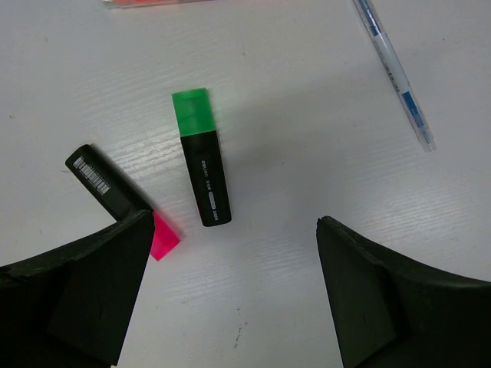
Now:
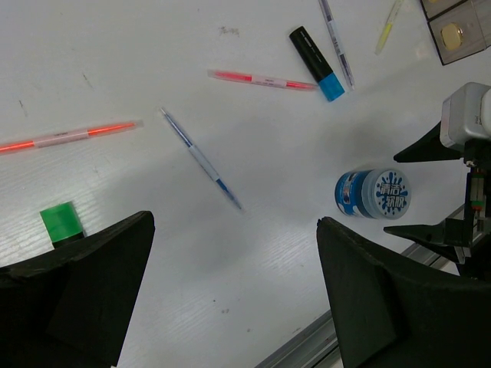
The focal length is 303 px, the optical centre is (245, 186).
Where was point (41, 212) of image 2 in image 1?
[172, 95]
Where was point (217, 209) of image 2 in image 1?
[394, 137]
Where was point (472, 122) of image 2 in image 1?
out of view
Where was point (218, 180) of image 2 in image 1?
[406, 93]
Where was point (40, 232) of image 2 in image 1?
[169, 122]
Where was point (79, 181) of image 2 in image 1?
[221, 63]
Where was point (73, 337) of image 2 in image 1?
on the gripper
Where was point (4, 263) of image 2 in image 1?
[129, 151]
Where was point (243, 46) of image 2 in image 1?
out of view
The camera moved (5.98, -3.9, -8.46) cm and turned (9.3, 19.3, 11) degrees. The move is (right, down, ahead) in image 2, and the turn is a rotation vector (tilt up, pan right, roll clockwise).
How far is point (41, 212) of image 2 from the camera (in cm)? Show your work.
In image 1: (172, 95)
Lens distortion: small
With the camera's turn undone = (172, 95) rotated by (-9.3, -19.3, -11) degrees = (40, 164)
Shift in y = 164 - 212 = -48 px
Pixels from centre = 164 - 186 = -22 px
Depth = (focal length * move down - pixels from centre * move ahead) / shift = (303 * (-3.9) - (-22) * (-8.46)) / (-48) = (-1181.7 - 186.12) / (-48) = -1367.82 / (-48) = 28.5 cm
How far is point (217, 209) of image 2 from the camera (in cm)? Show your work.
In image 1: (394, 137)
Lens distortion: small
With the camera's turn undone = (394, 137) rotated by (-9.3, -19.3, -11) degrees = (275, 174)
Shift in x = 275 - 217 = 58 px
Pixels from centre = 275 - 245 = 30 px
Depth = (focal length * move right - pixels from centre * move ahead) / shift = (303 * 5.98 - 30 * (-8.46)) / 58 = (1811.94 - (-253.8)) / 58 = 2065.74 / 58 = 35.6 cm
